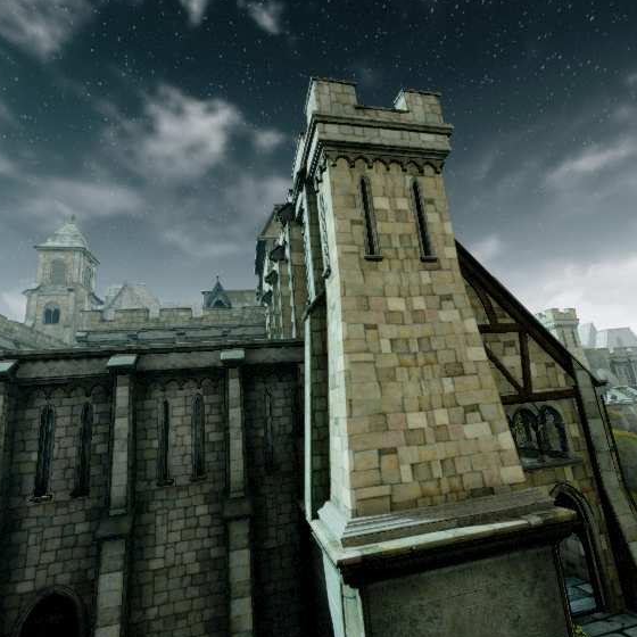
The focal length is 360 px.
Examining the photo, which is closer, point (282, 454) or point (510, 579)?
point (510, 579)

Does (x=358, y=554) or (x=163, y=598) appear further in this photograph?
(x=163, y=598)

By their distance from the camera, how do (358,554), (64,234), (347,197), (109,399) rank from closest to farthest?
(358,554), (347,197), (109,399), (64,234)

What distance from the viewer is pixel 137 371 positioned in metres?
11.5

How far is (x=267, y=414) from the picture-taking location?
49.4 feet

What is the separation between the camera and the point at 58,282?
48.0 metres

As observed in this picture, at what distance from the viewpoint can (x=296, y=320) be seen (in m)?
13.0

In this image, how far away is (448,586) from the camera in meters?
7.05

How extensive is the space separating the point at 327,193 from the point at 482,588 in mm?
9890

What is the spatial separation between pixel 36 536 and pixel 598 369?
2237 inches

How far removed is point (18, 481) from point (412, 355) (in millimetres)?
11422

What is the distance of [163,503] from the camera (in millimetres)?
10900

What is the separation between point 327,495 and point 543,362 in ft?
28.6

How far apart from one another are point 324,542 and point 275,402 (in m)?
5.40

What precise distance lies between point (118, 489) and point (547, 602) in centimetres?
1087

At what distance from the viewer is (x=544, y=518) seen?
752 cm

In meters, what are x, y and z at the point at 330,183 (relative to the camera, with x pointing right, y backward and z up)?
(0.35, -9.91, 3.66)

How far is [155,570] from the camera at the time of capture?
1033 centimetres

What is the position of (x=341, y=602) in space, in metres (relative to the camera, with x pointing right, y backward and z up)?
(0.45, -6.76, -5.32)

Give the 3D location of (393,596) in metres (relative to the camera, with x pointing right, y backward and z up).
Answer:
(1.43, -6.81, -5.27)

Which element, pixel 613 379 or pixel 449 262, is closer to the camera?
pixel 449 262

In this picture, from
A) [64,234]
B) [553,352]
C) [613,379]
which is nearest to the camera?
[553,352]

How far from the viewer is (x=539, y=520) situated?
746cm
